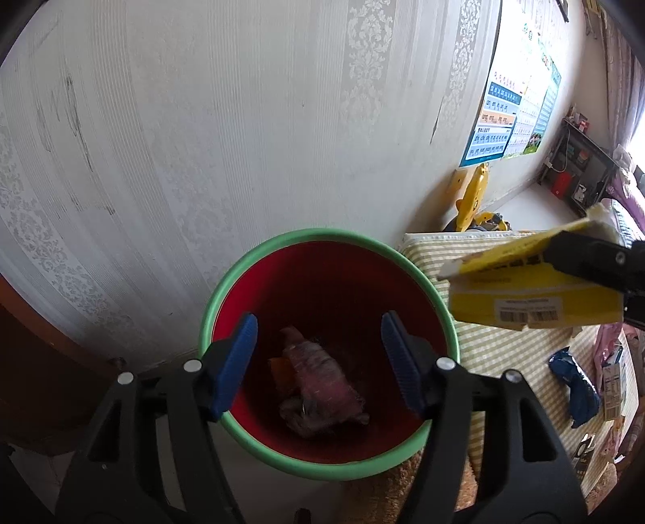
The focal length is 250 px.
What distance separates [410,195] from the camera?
58.0 centimetres

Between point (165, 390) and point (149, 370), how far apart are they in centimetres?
65.8

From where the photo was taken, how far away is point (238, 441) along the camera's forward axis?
13.6 cm

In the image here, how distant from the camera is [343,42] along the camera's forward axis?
233 mm

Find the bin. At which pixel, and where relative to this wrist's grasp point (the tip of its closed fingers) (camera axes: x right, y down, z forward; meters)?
(328,241), offset (0.009, -0.048, 0.148)

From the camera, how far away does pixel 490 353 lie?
0.215 meters

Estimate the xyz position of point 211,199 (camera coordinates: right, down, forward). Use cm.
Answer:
(-15.0, -7.5, 31.4)

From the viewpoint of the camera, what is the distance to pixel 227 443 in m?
0.437

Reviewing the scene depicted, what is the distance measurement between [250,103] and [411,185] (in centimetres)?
42.5

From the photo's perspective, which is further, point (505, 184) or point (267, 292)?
point (505, 184)

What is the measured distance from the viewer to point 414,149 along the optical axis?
46.1 cm

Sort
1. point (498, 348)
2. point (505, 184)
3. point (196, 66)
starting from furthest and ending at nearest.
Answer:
point (505, 184)
point (498, 348)
point (196, 66)

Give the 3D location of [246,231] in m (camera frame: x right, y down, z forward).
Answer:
(-0.119, -0.037, 0.388)

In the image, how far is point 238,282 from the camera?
24.2cm

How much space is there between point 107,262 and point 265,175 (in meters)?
0.278

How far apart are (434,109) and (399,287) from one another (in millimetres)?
385

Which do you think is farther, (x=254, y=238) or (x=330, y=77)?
(x=254, y=238)

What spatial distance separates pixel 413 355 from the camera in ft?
0.266
